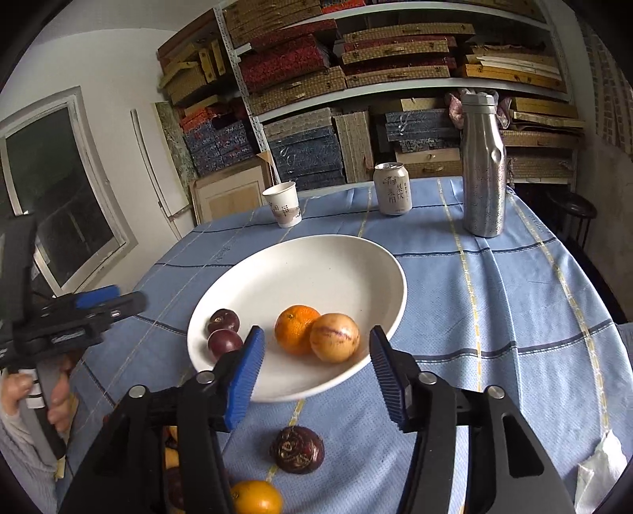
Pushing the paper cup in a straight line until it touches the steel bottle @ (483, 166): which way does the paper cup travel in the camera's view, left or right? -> Right
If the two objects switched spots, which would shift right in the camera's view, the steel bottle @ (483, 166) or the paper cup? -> The paper cup
